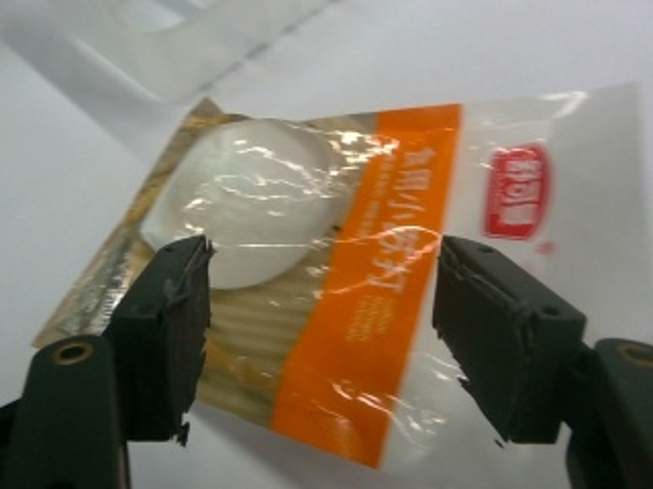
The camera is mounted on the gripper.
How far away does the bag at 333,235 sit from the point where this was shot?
Around 17.7 centimetres.
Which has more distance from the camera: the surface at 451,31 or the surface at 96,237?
The surface at 451,31.
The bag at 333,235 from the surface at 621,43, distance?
Around 24.5 centimetres.
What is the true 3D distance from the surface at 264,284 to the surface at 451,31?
Around 22.6 centimetres.
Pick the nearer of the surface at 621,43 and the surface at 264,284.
The surface at 264,284.
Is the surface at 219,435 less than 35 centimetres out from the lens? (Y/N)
Y.
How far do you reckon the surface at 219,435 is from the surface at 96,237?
Around 11.6 centimetres.
